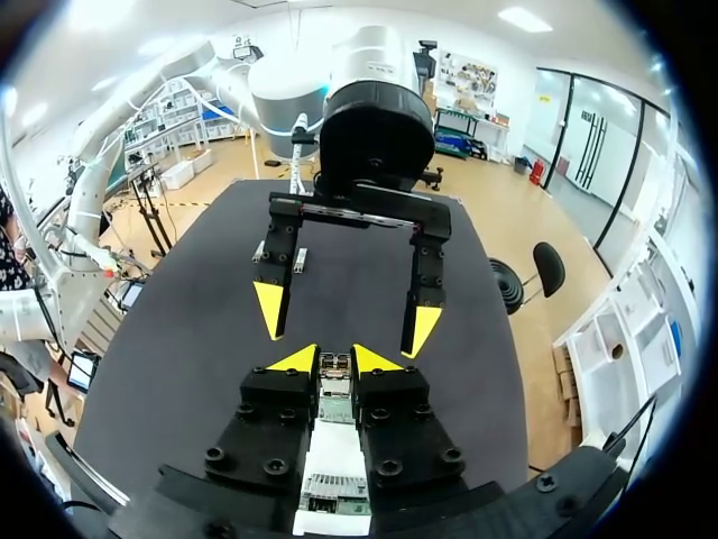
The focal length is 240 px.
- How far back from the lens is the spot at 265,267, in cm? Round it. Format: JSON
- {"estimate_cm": 15}
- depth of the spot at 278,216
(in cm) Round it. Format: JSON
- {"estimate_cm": 16}
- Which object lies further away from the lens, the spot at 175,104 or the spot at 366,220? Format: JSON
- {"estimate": "spot at 175,104"}
